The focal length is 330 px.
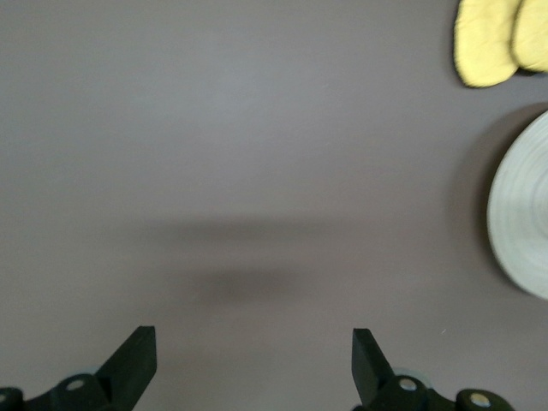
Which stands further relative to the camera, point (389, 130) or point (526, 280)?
point (526, 280)

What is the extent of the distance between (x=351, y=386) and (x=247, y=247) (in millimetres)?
283

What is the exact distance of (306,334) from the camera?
1.628 ft

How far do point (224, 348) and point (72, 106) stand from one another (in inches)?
15.18

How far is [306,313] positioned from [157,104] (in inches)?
13.99

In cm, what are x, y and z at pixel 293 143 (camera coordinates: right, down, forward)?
(2.2, -8.8, 44.5)

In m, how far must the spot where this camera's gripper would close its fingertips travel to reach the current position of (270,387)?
0.401

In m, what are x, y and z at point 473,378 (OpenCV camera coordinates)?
(0.323, 0.277, 0.540)

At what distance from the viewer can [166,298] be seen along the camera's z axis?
1.519 ft

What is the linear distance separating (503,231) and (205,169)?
43.2cm

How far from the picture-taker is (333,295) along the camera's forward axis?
49.0cm

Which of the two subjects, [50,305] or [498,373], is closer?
[50,305]

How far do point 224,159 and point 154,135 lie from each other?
0.094m

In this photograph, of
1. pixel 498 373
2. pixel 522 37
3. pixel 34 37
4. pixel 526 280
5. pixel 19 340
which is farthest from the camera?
pixel 498 373

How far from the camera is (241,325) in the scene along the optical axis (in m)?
0.483

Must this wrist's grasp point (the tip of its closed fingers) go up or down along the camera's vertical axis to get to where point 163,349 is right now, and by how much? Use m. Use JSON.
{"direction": "down", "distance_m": 0.141}

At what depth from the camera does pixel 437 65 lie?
44.7 centimetres

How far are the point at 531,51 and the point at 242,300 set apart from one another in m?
0.507

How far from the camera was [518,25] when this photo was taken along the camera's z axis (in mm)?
417

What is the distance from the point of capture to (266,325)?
1.598 feet

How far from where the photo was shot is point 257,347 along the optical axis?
1.613ft

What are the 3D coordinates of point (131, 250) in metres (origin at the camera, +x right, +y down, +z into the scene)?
(-0.196, 0.056, 0.446)

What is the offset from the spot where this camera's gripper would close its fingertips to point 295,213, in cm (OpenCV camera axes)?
(3.7, -5.6, 29.8)

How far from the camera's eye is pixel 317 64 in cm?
43.1

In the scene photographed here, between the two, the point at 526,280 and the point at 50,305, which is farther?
the point at 526,280

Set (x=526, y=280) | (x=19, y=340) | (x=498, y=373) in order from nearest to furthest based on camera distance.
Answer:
1. (x=19, y=340)
2. (x=526, y=280)
3. (x=498, y=373)

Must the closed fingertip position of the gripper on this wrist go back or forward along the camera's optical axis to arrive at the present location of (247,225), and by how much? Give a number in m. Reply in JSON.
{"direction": "forward", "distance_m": 0.293}
